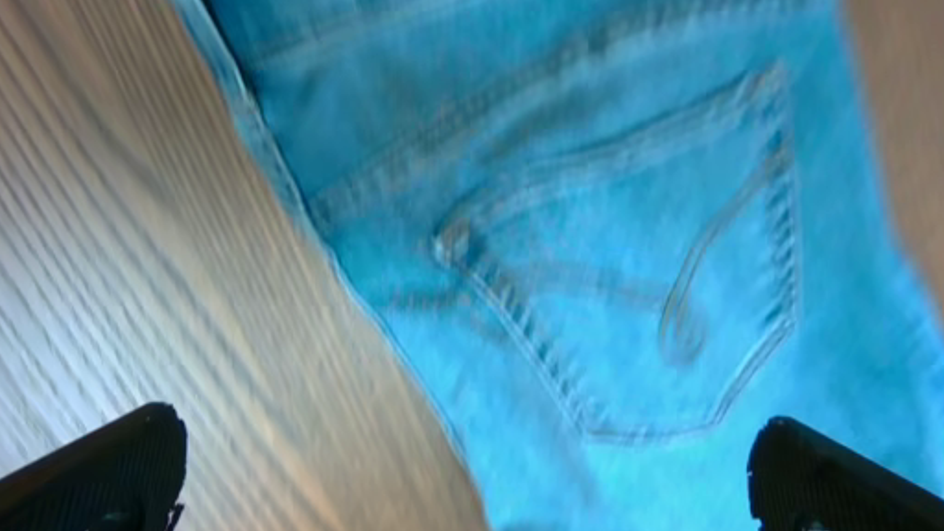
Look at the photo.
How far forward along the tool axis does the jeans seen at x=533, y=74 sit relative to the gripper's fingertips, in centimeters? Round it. Around 17 cm to go.
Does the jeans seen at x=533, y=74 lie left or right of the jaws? I'd say right.
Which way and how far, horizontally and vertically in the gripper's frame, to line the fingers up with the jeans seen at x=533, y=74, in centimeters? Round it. You'd move 3 cm right and 2 cm up.
